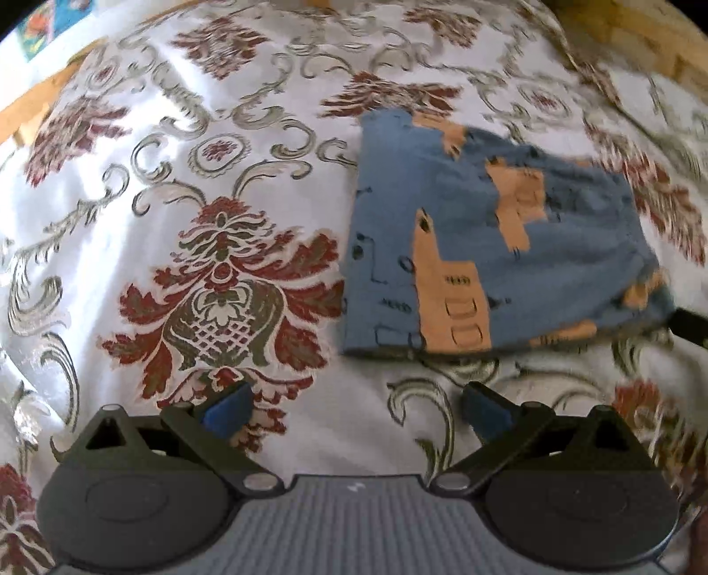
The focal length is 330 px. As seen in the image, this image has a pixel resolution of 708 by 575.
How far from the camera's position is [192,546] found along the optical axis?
3.6 centimetres

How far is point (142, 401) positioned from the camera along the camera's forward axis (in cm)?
14.2

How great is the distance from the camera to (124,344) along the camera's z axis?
0.162 metres

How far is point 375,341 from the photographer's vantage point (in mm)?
144

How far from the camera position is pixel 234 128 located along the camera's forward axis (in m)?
0.307

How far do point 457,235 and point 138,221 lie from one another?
0.796 feet

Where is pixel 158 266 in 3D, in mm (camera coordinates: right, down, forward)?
(-143, -29, 203)

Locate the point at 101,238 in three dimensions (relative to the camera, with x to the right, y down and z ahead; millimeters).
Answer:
(-196, -52, 190)

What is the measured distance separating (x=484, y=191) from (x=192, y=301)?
0.191 m

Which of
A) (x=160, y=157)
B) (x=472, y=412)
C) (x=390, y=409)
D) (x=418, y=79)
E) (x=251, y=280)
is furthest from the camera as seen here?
(x=418, y=79)

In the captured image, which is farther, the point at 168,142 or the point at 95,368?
the point at 168,142

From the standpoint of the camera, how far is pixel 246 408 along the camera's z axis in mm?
131

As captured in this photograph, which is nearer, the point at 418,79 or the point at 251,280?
the point at 251,280

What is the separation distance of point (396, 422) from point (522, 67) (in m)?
0.538

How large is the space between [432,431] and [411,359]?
0.037 m

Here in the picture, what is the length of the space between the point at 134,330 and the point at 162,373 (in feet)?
0.146

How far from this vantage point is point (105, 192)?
209 millimetres

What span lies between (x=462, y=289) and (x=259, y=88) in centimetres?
38.8

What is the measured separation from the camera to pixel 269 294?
183 mm

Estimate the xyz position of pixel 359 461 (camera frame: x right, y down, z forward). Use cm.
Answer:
(0.1, 6.8, 13.4)

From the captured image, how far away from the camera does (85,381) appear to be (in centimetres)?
14.0

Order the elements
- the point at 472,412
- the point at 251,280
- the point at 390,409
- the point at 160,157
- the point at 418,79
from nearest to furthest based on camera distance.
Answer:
1. the point at 472,412
2. the point at 390,409
3. the point at 251,280
4. the point at 160,157
5. the point at 418,79

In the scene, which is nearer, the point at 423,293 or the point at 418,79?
the point at 423,293
